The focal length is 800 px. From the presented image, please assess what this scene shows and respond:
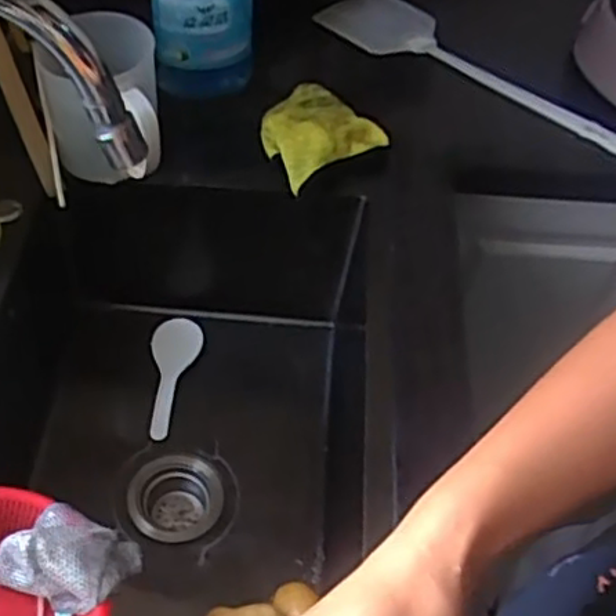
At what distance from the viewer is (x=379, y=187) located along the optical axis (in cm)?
89.0

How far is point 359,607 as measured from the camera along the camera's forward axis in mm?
340

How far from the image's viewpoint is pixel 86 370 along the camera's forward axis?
1.057 metres

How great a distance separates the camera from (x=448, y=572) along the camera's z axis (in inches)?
13.94

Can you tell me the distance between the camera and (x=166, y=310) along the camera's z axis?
1.004 m

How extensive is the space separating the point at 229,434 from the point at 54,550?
34.3 cm

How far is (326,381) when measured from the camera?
0.965 meters

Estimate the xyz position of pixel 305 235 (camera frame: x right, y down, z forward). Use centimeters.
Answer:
(-0.8, -7.9, 92.4)

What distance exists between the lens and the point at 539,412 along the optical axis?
402mm

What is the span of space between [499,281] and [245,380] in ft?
1.122

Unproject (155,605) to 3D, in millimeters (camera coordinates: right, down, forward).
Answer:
(-231, 451, 1158)

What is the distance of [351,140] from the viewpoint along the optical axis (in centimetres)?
90.1

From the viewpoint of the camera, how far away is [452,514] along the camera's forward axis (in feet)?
1.215

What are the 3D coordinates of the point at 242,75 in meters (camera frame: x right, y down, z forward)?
(-0.085, -0.279, 0.994)

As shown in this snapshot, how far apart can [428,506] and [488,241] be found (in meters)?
0.684
